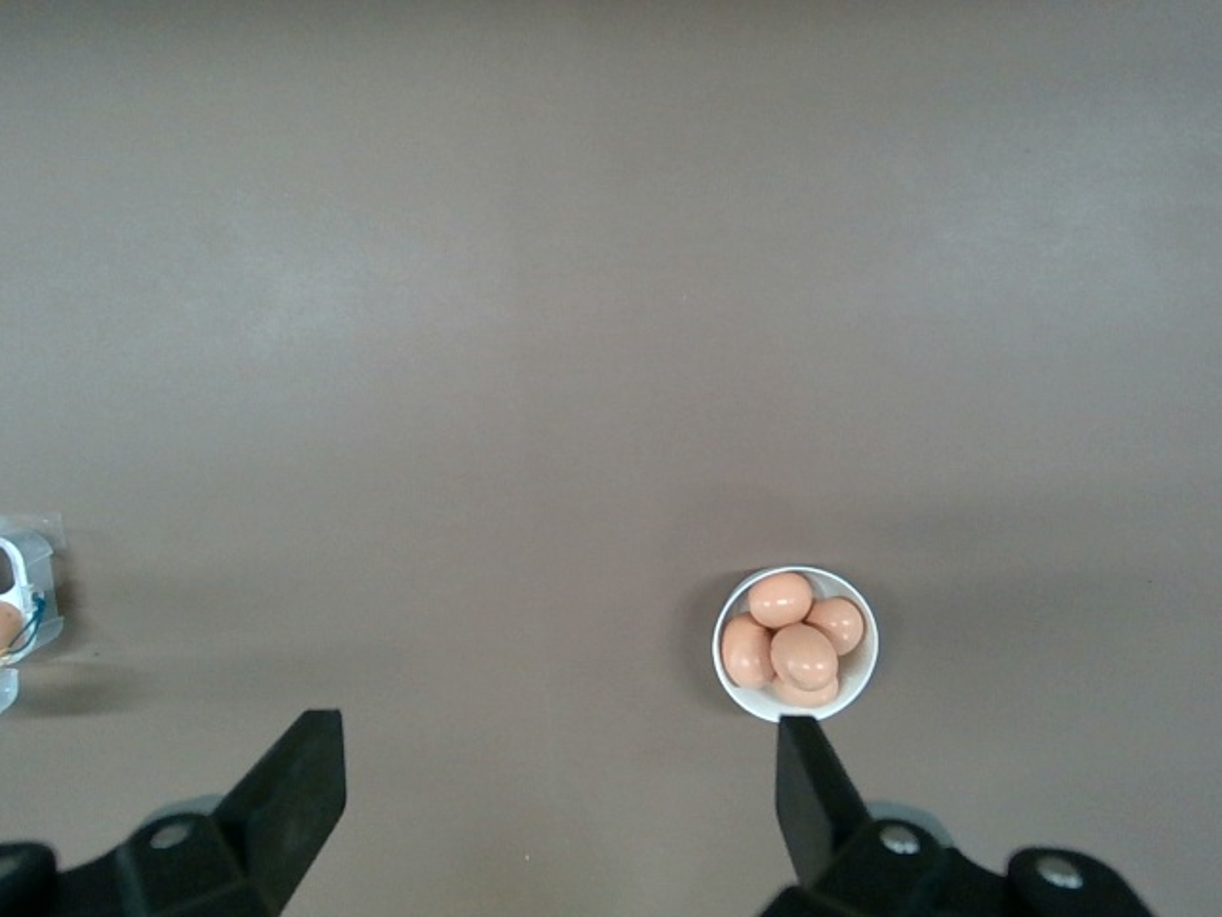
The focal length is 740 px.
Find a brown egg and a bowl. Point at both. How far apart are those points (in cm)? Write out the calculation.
Brown egg: pixel (842, 621), depth ≈ 52.6 cm
Bowl: pixel (860, 663), depth ≈ 53.3 cm
Offset in the image plane ≈ 3.5 cm
Depth offset = 53.3 - 52.6 = 0.7 cm
Straight-line distance = √(offset in the image plane² + depth offset²) = √(3.5² + 0.7²) = 3.6 cm
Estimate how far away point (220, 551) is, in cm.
57.8
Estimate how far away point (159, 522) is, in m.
0.577
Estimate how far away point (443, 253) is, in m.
0.543
